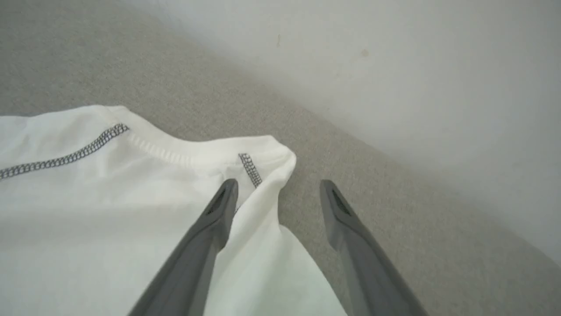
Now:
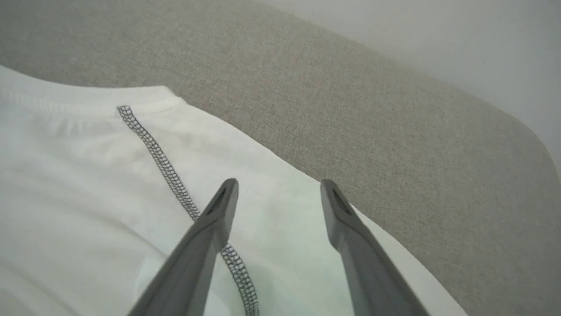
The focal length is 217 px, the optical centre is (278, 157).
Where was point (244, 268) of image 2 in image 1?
out of view
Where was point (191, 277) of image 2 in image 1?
on the gripper
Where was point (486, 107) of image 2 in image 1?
[518, 252]
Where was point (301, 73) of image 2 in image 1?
hidden
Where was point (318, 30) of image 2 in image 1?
[353, 152]
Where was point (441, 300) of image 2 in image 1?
out of view
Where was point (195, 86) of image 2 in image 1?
hidden
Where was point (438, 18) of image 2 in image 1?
[471, 146]
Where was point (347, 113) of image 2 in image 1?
hidden
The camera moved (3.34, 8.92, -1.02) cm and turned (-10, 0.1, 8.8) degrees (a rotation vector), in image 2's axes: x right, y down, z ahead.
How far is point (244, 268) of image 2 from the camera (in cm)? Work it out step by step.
Match in image 1: out of view, so can't triangulate
Estimated depth ≈ 12.2 cm
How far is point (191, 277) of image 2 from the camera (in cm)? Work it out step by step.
Match in image 1: it moves with the camera, so can't triangulate
Estimated depth ≈ 6.1 cm
